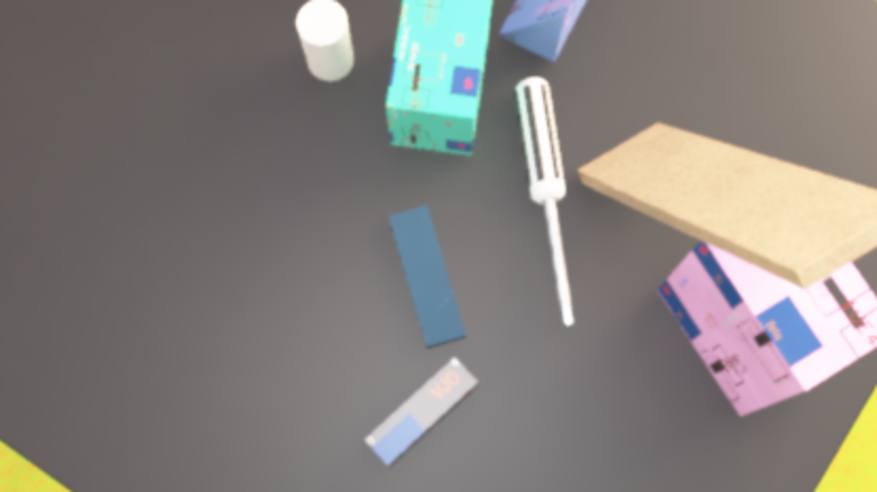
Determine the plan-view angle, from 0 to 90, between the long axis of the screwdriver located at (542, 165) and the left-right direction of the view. 83°
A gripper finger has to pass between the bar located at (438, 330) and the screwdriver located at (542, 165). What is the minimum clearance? 58 mm
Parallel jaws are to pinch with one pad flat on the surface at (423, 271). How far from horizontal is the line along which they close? 90°
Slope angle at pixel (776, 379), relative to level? 90°
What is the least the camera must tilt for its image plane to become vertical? 76°
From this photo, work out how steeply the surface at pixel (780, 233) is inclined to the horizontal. 59°
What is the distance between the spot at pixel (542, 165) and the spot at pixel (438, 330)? 118 mm
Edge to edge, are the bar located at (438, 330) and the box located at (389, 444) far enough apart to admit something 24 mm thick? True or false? false
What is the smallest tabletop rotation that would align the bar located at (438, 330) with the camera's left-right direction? 74°
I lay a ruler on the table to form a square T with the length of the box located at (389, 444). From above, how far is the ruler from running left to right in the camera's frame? 48°
